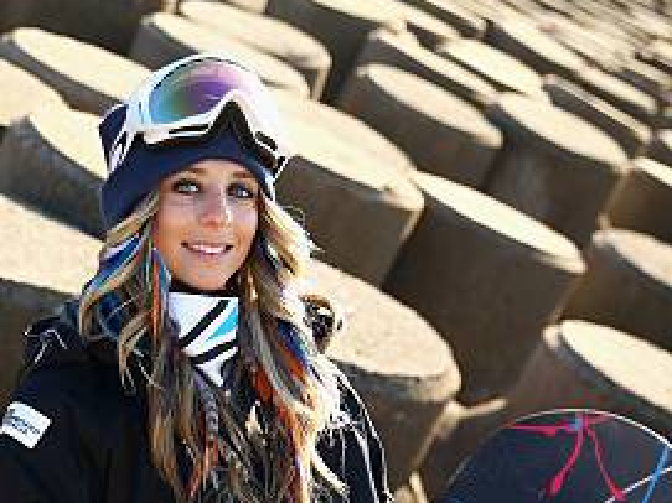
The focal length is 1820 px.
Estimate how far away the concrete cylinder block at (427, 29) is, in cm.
943.4
